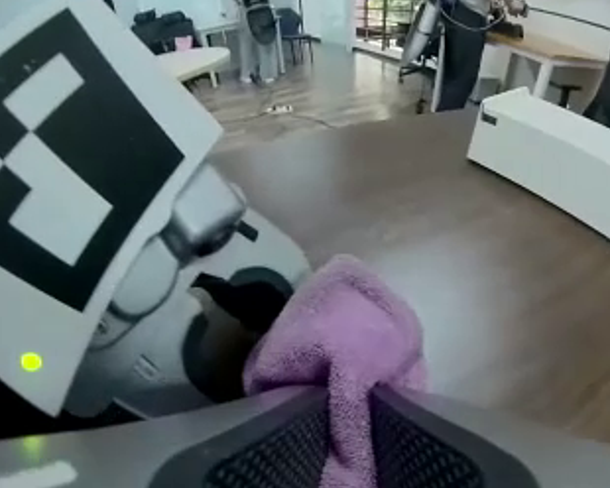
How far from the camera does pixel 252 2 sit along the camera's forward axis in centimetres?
275.4

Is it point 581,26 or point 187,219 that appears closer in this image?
point 187,219

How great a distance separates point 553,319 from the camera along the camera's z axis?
181mm

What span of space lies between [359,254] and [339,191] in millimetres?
99

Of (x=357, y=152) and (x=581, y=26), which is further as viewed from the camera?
(x=581, y=26)

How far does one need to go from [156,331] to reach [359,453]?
86 millimetres

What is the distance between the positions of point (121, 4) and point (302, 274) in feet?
16.147

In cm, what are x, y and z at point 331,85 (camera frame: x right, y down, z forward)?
(26.8, -184.5, 322.6)

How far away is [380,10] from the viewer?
4.006m

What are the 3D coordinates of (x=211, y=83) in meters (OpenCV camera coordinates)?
(-1.310, -2.143, 3.748)

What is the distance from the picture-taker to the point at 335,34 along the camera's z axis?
4.525 metres

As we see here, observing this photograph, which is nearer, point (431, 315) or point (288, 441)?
point (288, 441)

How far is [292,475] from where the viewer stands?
0.084 metres

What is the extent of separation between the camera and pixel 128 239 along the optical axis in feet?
0.236

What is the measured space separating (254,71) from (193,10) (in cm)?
134.7

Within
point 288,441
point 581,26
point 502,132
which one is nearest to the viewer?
point 288,441

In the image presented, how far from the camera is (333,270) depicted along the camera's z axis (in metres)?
0.129

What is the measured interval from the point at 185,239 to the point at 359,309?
70 mm

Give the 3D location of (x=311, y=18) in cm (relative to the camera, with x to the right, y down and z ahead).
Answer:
(0.1, -389.1, 446.2)

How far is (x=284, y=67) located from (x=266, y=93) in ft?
3.569

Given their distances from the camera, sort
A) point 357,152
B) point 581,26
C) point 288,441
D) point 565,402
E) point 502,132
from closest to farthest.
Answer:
point 288,441 < point 565,402 < point 502,132 < point 357,152 < point 581,26

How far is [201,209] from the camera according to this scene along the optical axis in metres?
0.088

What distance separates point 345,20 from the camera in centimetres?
427.6
